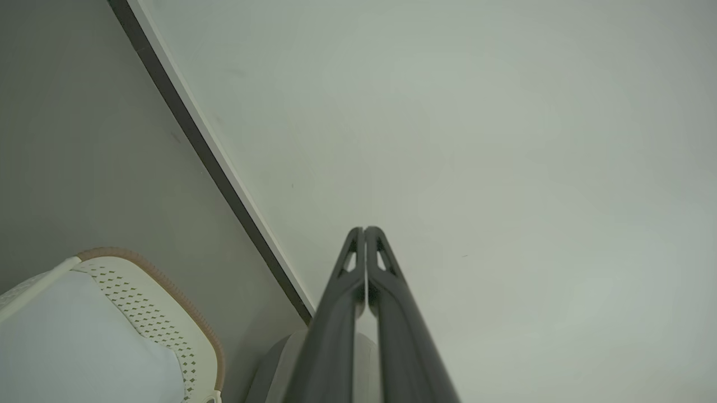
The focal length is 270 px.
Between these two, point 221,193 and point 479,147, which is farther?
point 221,193

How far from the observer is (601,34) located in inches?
18.60

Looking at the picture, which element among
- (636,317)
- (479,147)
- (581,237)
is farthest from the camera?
(636,317)

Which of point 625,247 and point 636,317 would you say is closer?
point 625,247

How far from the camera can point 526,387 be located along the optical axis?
1.110 meters

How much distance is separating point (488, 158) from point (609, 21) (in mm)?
316

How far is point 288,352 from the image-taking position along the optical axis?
2.220ft

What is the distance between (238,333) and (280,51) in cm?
66.9

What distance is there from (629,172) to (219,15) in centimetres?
94.3

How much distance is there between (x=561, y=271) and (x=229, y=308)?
91.6 centimetres

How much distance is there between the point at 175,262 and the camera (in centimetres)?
56.3

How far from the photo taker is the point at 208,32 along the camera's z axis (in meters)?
0.530

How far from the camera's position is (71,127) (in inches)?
16.65

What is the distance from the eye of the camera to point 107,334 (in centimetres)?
36.8

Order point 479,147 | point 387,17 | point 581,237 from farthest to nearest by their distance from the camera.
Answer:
point 581,237, point 479,147, point 387,17

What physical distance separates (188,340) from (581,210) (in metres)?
0.892

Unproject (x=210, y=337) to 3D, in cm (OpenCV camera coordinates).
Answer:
(-24.6, 20.5, 44.2)

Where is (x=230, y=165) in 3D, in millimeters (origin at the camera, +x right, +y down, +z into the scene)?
(-327, -124, 687)

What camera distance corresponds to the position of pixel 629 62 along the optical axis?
0.490 metres

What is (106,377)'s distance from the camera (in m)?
0.347

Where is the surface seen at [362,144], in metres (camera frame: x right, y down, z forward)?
(0.007, -0.161, 0.628)

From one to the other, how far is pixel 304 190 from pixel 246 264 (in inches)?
11.15

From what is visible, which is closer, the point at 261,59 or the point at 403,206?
the point at 261,59
